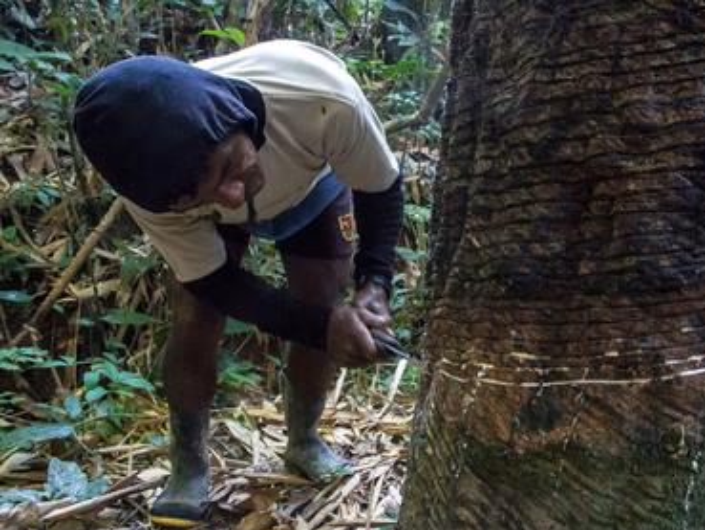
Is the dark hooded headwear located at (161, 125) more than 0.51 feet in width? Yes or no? yes
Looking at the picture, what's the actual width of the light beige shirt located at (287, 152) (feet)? 1.6
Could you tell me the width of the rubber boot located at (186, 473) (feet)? 0.3
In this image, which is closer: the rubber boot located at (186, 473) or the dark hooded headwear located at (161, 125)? dark hooded headwear
